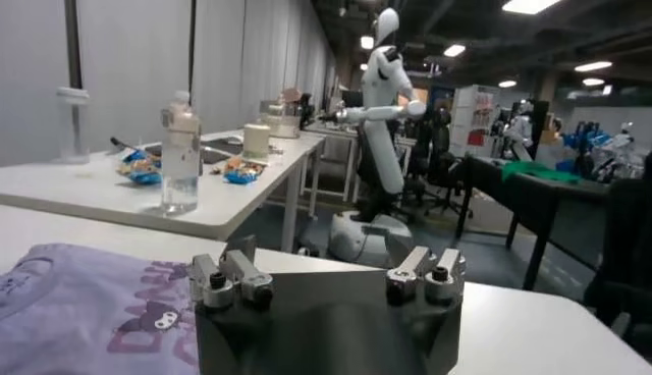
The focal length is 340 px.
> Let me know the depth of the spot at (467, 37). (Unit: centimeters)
About 660.8 cm.
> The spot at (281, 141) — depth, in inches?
About 78.3 in.
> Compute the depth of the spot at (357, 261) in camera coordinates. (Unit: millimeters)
About 2169 mm.
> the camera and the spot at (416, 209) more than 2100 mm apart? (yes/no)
Yes.
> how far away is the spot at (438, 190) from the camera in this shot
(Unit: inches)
About 161.2 in.
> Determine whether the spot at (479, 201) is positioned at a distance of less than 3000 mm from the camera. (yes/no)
No.
